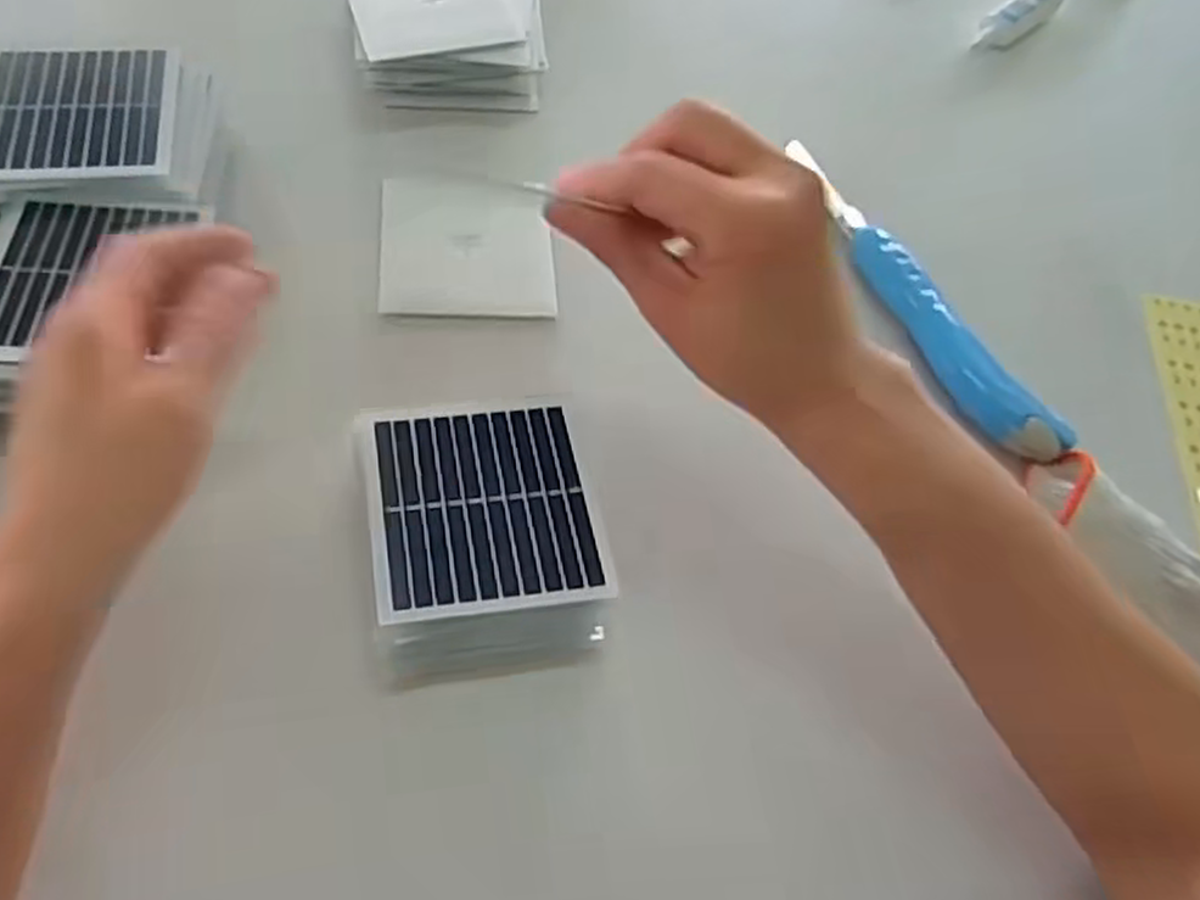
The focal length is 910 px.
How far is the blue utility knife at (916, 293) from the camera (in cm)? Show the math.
Edges: (785, 152), (1065, 458)
Real span across the view ≈ 21.0 cm
Apparent span = sqrt((1065 - 785)^2 + (458 - 152)^2) = 415 px
Depth = focal length * real span / apparent span = 910 * 21.0 / 415 = 46.0 cm
